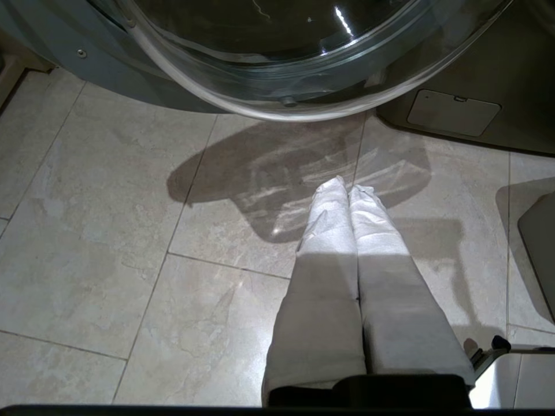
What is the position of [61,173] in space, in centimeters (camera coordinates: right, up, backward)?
(-46.2, 7.5, -84.7)

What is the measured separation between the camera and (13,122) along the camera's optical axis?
0.909m

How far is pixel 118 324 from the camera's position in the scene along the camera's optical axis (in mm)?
712

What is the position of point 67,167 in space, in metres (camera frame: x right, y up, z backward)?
(-0.452, 0.087, -0.851)

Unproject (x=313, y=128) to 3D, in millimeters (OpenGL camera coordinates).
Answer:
(84, 183, -858)

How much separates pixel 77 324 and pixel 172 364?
7.71 inches

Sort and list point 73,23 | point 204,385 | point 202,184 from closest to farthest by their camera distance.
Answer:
point 73,23, point 204,385, point 202,184

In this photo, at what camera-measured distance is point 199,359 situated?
26.66 inches

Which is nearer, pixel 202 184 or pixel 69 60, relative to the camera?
pixel 69 60

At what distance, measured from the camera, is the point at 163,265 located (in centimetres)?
74.9

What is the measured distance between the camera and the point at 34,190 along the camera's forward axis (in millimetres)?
833

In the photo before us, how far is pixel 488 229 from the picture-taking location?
73.1 centimetres

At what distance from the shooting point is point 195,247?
76.0 centimetres

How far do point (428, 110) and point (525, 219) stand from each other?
290 millimetres

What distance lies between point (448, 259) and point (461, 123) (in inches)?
11.08

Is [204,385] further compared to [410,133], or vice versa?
[410,133]

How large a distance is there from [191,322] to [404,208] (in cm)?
47.7

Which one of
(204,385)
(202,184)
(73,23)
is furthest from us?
(202,184)

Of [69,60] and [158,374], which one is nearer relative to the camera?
[69,60]

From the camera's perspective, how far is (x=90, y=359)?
2.272 feet

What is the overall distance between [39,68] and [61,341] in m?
0.641

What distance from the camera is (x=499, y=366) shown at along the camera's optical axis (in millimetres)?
410

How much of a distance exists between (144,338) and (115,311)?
0.077 metres
